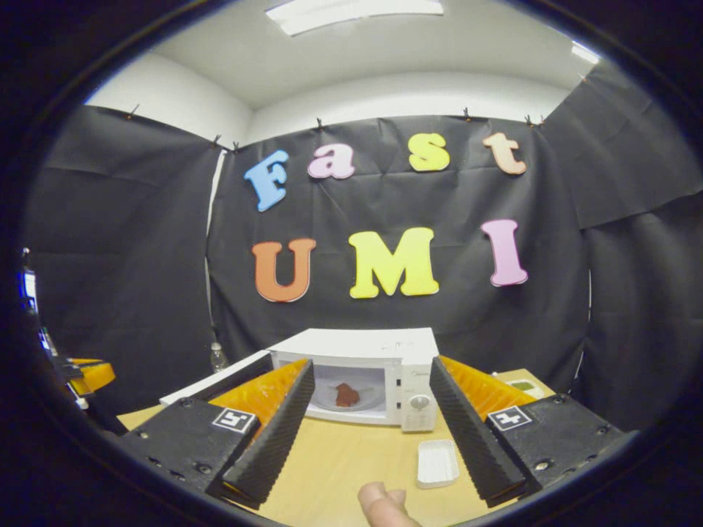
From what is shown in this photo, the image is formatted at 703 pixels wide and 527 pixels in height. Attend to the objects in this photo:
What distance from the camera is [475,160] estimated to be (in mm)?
925

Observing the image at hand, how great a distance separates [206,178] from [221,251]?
54.2cm

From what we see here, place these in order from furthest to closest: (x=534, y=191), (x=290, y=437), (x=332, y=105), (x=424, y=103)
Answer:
(x=332, y=105) → (x=424, y=103) → (x=534, y=191) → (x=290, y=437)

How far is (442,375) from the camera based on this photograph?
119 millimetres

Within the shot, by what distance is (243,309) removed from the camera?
1060 mm

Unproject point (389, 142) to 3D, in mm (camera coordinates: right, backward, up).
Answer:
(184, -1040, 702)

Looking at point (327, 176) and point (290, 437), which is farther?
point (327, 176)

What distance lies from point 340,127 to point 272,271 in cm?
96.3

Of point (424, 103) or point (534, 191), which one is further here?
point (424, 103)

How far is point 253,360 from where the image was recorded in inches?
19.15

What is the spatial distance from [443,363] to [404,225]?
893 millimetres

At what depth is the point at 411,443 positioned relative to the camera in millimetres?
382

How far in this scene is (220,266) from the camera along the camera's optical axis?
111.6 centimetres

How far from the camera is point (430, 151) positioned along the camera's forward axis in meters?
0.989

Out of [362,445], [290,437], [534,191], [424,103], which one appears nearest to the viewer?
[290,437]

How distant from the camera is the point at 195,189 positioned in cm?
107.0

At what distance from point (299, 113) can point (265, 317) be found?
80.03 inches

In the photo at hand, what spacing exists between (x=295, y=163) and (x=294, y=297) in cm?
78.5

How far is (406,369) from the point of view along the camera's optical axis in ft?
1.418

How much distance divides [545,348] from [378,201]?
1101mm

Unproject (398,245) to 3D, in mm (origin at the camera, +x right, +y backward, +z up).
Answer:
(196, -962, 85)

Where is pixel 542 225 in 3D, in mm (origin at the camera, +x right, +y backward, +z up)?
(876, -800, 209)

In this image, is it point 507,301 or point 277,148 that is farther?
point 277,148
